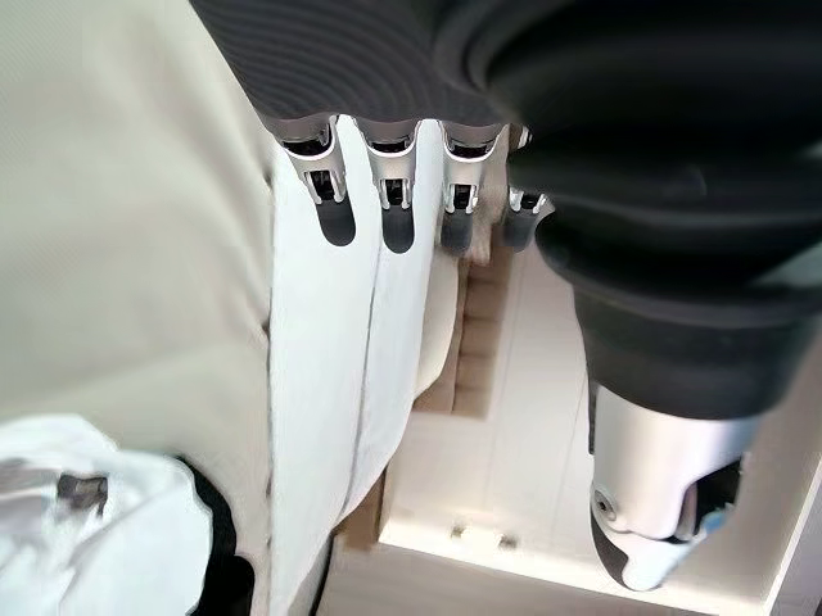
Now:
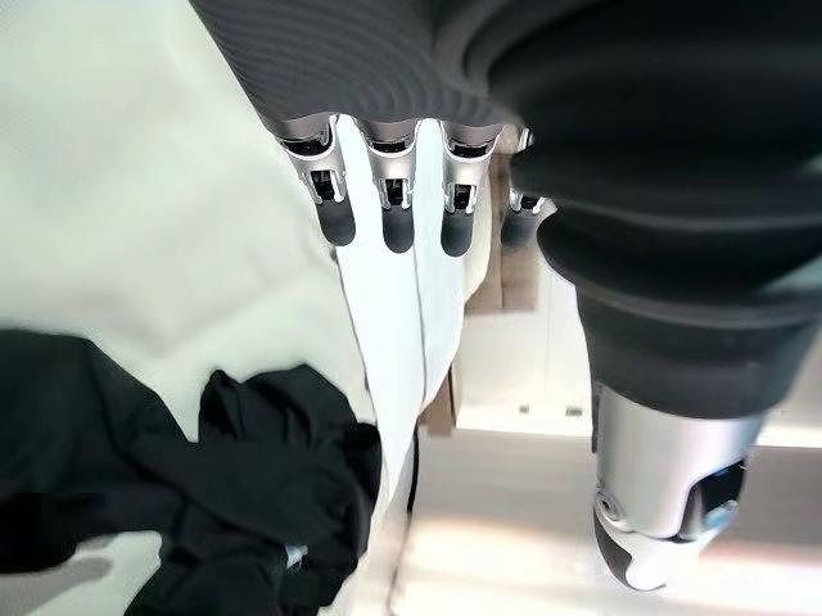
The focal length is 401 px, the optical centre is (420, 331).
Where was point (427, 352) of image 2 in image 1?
[360, 450]
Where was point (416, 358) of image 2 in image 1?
[345, 458]
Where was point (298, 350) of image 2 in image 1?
[182, 436]
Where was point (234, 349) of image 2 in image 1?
[79, 426]
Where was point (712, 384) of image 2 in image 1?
on the gripper
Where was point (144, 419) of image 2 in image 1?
out of view
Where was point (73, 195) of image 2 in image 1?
out of view
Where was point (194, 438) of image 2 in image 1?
out of view
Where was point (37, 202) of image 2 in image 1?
out of view
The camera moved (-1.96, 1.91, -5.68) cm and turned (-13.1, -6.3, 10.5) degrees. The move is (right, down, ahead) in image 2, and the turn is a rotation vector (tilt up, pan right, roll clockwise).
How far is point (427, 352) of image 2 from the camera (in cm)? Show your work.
In image 1: (360, 450)
Lens distortion: small
Without the rotation = (360, 450) rotated by (13.1, 6.3, -10.5) degrees = (419, 359)
Parallax in x = 419 − 427 = -8 px, too small to triangulate
Estimated depth ≈ 100.1 cm
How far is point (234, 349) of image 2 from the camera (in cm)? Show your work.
In image 1: (79, 426)
Lens distortion: small
Without the rotation = (79, 426) rotated by (13.1, 6.3, -10.5) degrees = (172, 379)
Parallax in x = 172 − 234 = -62 px
Pixels from centre = 172 − 420 = -248 px
Depth = (focal length × move right − pixels from centre × move ahead) / parallax = (401 × (-1.96) − (-248) × (-5.68)) / (-62) = (-785.96 − 1408.64) / (-62) = -2194.6 / (-62) = 35.4 cm
